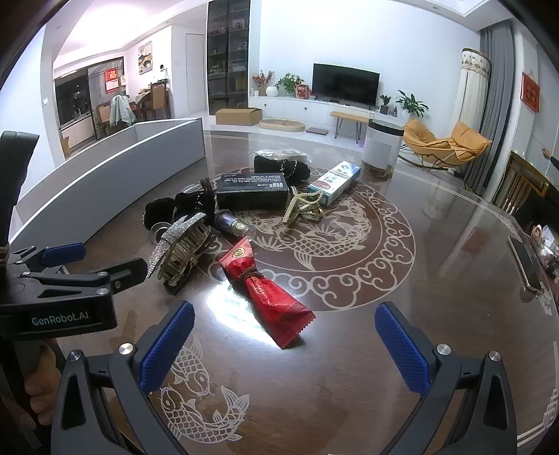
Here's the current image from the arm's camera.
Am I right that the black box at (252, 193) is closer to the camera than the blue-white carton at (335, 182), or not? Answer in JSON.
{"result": true}
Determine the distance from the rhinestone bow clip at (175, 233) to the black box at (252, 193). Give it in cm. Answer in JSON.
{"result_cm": 13.1}
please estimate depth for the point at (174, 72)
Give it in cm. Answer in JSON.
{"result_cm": 286.6}
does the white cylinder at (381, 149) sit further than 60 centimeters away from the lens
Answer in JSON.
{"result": false}
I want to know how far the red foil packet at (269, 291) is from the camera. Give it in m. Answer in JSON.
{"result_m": 0.190}
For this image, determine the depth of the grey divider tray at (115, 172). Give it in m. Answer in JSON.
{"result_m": 0.282}
